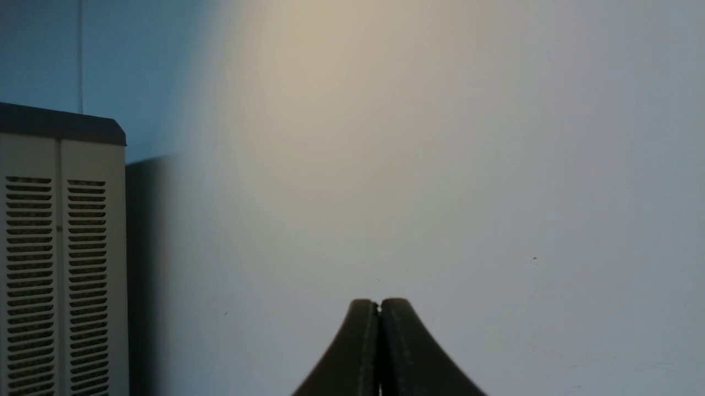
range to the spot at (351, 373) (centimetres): 8.1
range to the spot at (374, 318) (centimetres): 10.3
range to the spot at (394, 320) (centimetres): 10.1
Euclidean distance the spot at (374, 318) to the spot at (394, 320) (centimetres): 0.4
